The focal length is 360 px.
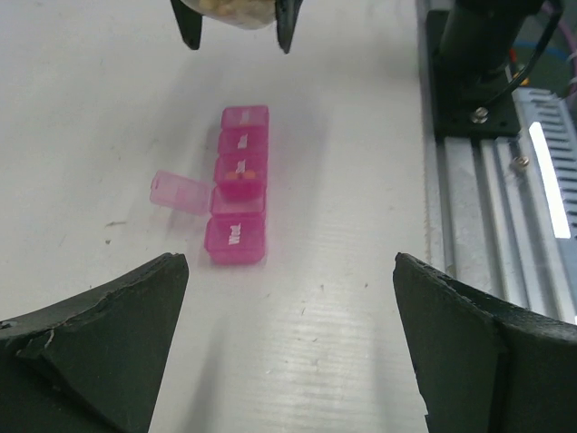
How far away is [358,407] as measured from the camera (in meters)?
0.20

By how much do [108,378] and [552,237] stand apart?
284 mm

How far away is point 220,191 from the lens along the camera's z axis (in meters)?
0.26

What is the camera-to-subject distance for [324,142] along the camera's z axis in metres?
0.31

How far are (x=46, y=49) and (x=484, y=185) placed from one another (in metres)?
0.49

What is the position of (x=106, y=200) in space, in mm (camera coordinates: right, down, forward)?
(-147, -13, 286)

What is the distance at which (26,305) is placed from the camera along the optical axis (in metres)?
0.24

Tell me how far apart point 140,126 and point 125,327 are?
0.28 m

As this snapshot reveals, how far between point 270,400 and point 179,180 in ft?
0.51

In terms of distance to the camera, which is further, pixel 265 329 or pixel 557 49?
pixel 557 49

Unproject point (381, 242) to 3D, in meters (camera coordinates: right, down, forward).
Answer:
(0.066, 0.019, 0.251)

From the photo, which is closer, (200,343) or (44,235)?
(200,343)

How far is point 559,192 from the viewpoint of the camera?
27.0 centimetres

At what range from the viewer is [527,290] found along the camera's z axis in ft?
0.75

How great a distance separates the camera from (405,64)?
0.36 m

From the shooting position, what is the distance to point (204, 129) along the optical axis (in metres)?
0.33
